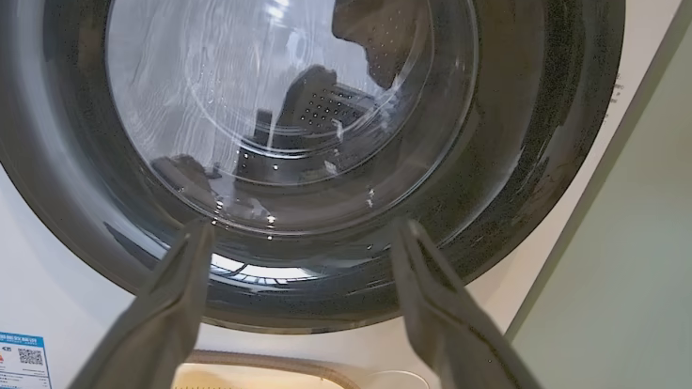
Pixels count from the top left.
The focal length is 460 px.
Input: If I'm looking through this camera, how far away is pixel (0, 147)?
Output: 33.1 cm
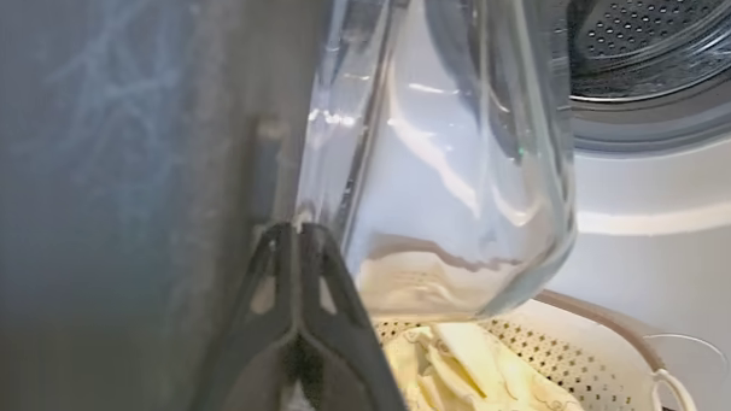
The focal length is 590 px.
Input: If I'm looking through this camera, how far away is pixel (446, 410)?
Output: 58.5 cm
